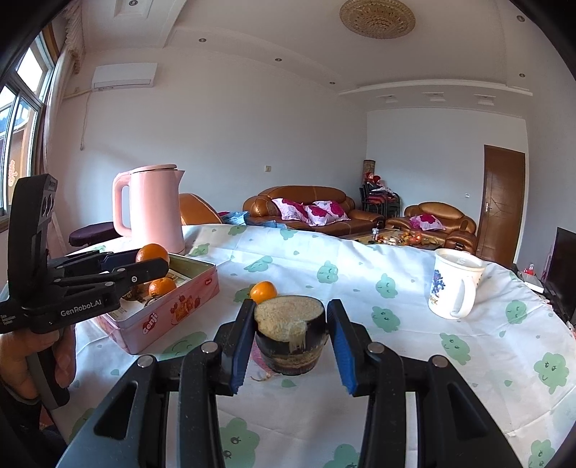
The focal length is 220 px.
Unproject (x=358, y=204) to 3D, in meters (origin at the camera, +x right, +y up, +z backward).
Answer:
(1.414, 0.910, -4.430)

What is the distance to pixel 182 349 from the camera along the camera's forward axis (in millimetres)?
216

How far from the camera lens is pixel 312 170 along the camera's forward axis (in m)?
3.566

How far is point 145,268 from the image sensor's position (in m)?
0.158

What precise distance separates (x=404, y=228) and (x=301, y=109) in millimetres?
2529

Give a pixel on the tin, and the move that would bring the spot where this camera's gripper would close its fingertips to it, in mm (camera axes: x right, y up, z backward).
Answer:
[169,317], offset (-159, -53, -117)

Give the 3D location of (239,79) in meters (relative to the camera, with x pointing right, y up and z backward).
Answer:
(-0.716, 2.331, -2.347)

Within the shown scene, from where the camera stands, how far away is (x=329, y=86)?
127.81 inches

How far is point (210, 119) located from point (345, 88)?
8.640 feet

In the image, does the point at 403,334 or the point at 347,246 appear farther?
the point at 347,246

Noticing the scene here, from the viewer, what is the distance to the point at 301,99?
305.9 cm

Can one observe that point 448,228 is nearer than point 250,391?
No

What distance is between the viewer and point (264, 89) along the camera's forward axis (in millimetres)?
2627

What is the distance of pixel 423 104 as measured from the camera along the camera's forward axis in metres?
3.029

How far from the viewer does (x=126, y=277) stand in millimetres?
137

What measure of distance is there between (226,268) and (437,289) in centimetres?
40.5

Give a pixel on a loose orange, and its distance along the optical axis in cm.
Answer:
(263, 291), 32.1 cm

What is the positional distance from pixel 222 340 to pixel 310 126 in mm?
3860

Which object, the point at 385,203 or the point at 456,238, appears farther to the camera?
the point at 385,203
